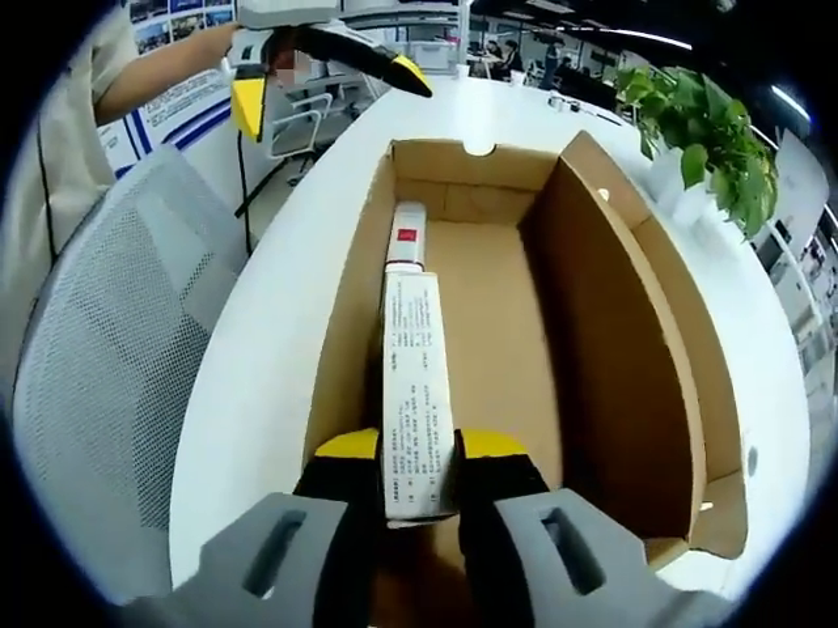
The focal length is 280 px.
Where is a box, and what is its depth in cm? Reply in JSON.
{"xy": [583, 347], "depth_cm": 16.4}
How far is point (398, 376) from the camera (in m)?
0.11
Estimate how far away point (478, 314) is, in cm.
20.3
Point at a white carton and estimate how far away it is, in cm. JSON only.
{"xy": [417, 441], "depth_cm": 9.5}
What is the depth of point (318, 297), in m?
0.22
